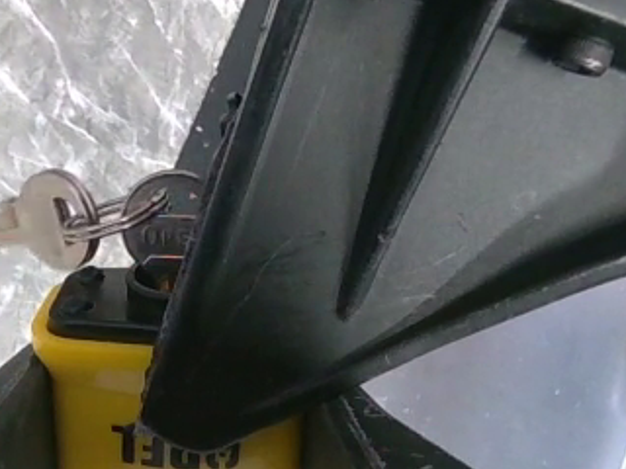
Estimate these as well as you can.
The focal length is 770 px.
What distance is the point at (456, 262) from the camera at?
about 11.0 centimeters
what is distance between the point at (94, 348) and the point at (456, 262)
about 5.9 centimeters
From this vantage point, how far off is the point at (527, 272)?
about 11.0 centimeters
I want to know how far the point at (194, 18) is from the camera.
about 38.8 centimeters
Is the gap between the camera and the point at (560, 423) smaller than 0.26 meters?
no
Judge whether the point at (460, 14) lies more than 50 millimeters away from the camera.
yes
